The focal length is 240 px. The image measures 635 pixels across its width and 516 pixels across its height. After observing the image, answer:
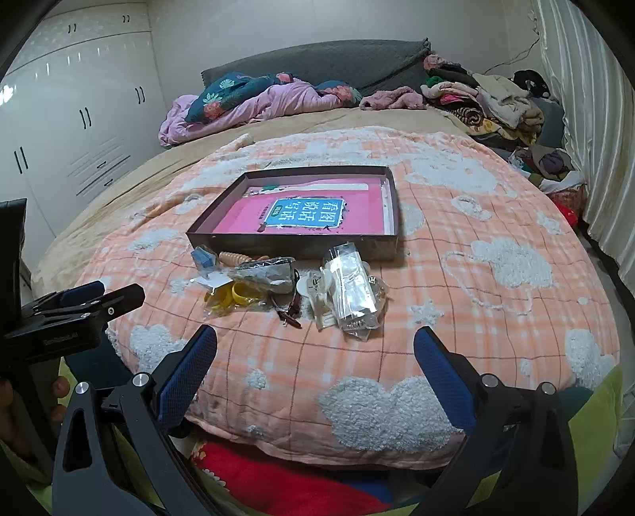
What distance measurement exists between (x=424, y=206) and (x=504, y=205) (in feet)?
0.58

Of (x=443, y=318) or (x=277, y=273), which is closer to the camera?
(x=443, y=318)

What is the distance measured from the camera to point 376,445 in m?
0.18

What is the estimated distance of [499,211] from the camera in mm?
336

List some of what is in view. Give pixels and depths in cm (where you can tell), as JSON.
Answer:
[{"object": "blue case", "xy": [204, 256], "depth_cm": 30.7}, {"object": "shallow dark box", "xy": [293, 239], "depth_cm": 29.7}, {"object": "orange cloud-patterned quilt", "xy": [457, 278], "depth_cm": 25.0}, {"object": "clear bag", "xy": [233, 299]}, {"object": "peach coil band", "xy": [238, 258]}, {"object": "dark beaded bag", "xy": [265, 272], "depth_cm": 26.3}]

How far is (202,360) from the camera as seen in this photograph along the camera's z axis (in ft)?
0.30

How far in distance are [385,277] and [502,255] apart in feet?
0.59

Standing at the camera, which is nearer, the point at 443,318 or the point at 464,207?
the point at 443,318

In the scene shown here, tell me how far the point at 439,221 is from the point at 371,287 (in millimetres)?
188

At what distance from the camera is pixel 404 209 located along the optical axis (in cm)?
36.8

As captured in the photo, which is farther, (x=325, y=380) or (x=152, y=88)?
(x=152, y=88)

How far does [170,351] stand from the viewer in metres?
0.25

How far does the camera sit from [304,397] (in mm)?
202

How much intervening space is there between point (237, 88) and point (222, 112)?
21.2 centimetres

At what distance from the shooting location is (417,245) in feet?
0.99

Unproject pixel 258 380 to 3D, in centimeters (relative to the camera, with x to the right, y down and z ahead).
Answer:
(-5.7, 11.9, 21.7)

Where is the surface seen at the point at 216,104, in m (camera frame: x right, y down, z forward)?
(-0.658, -1.046, 1.282)

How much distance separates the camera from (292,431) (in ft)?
0.65
